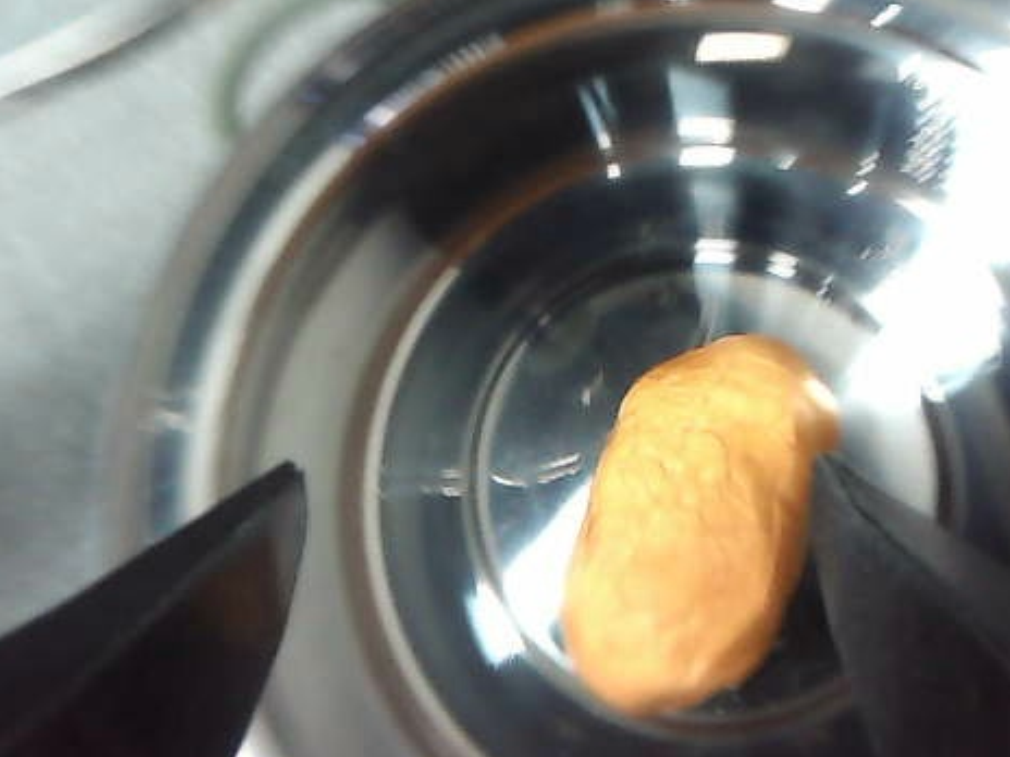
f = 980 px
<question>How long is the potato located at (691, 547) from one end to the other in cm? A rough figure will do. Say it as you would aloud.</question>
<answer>Nine centimetres</answer>
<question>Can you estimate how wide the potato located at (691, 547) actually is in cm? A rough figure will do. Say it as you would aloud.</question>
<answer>Five centimetres</answer>
